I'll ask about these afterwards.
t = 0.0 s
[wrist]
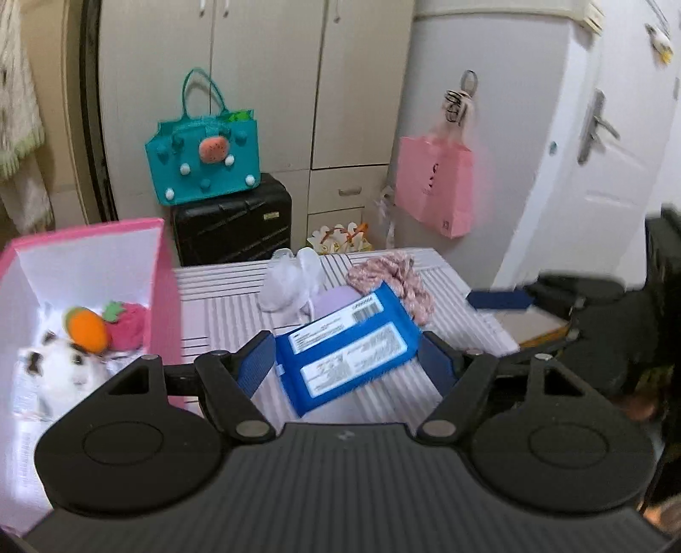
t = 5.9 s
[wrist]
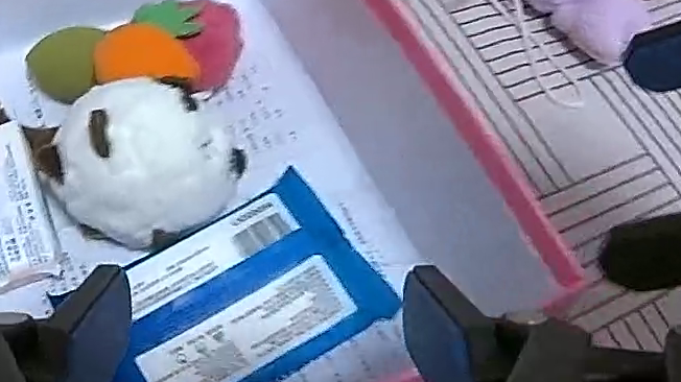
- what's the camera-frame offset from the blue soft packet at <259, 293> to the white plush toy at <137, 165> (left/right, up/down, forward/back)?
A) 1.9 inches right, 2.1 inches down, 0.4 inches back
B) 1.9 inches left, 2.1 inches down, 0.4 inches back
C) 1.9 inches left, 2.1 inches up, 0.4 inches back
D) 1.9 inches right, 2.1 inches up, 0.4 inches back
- C
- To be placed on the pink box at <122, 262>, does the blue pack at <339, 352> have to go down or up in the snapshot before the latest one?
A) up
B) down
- A
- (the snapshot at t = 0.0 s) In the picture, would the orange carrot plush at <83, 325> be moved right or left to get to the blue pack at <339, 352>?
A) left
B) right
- B
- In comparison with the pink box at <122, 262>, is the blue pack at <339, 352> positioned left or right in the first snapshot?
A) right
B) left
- A
